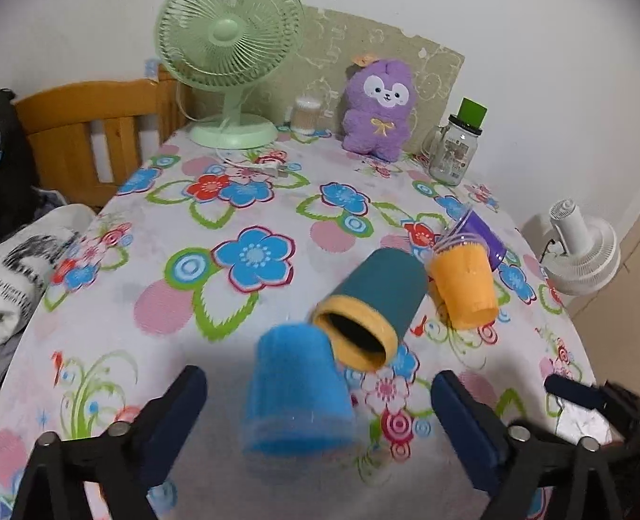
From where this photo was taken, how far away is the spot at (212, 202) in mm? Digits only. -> 344
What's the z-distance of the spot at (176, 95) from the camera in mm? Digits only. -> 481
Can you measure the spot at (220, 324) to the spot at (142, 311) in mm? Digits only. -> 73
